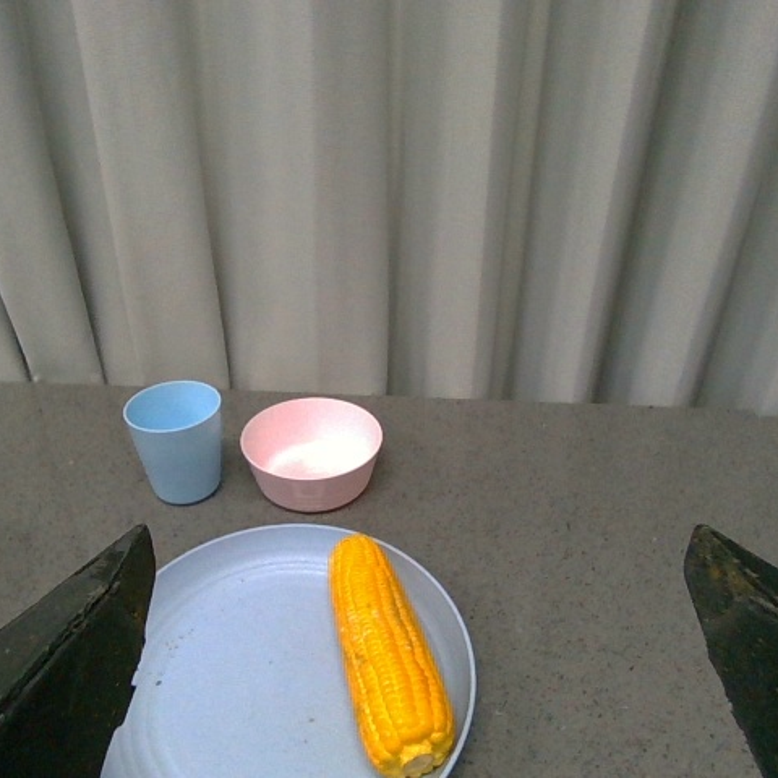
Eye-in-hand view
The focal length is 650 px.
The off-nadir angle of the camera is 60°.
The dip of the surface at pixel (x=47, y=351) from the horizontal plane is 79°.
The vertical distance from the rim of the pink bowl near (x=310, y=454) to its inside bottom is 44 mm.
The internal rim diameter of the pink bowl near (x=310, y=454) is 112 mm.
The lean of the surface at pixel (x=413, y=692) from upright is 86°.
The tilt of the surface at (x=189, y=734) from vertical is 89°.
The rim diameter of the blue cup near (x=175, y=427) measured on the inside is 70 mm.
